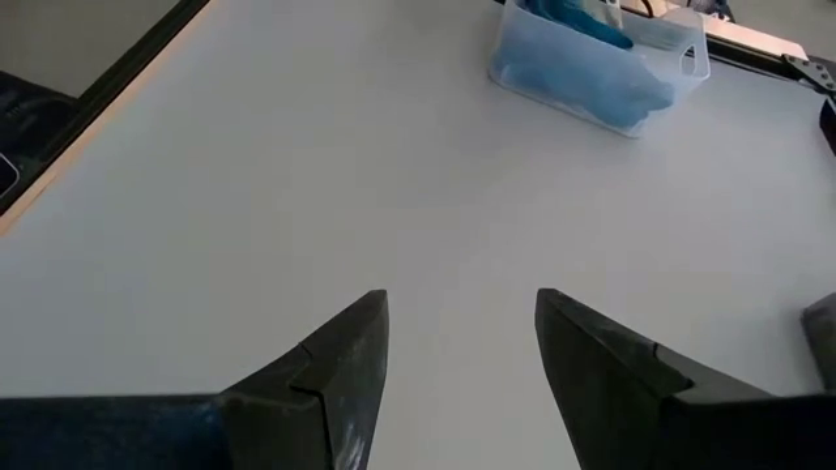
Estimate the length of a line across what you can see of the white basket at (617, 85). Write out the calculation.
Real size: about 19.6 cm
Opposite edges: (490, 64), (708, 74)
Apparent size = sqrt((708 - 490)^2 + (74 - 64)^2) = 218 px
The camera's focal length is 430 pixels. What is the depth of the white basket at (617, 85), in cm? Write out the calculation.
Depth = focal length * real size / apparent size = 430 * 19.6 / 218 = 38.7 cm
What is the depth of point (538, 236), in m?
0.341
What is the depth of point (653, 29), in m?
0.442
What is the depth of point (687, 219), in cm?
38.8
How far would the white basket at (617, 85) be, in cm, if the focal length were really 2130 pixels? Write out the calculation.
Depth = focal length * real size / apparent size = 2130 * 19.6 / 218 = 191.5 cm
